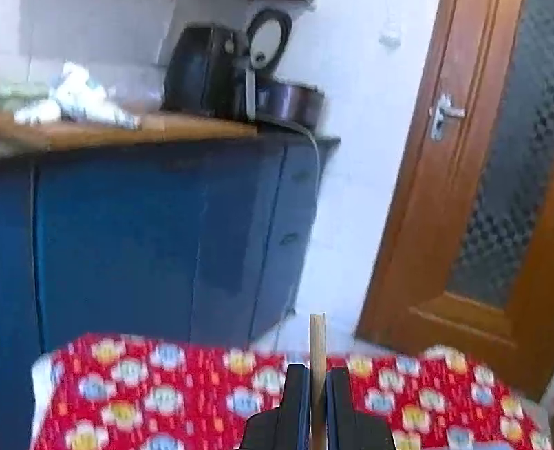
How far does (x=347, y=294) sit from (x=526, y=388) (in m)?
0.87

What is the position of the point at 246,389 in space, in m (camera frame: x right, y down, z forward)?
(-0.037, 0.181, 0.448)

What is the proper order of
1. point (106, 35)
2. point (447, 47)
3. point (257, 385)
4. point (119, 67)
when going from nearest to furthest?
point (257, 385) → point (106, 35) → point (119, 67) → point (447, 47)

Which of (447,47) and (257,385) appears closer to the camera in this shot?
(257,385)

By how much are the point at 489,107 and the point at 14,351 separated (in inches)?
60.65

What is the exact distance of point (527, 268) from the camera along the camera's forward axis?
1.38 meters

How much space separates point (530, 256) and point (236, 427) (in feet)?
4.56

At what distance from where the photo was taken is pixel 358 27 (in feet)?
4.97

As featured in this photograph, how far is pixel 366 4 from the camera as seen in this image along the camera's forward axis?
1.48 m

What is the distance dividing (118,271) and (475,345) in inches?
53.83

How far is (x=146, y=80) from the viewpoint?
1.35m

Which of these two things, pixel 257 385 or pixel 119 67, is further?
pixel 119 67

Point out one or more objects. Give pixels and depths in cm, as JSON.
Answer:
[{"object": "wooden door", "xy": [509, 127], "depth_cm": 132.8}, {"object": "red flowered tablecloth", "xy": [166, 416], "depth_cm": 38.3}]

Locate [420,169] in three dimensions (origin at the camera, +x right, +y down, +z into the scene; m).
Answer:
(0.522, -0.210, 1.492)

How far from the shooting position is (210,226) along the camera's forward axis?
1060 millimetres

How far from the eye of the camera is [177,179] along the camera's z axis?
0.88 metres

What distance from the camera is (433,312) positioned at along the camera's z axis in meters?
1.56

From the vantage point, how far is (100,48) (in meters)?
1.12
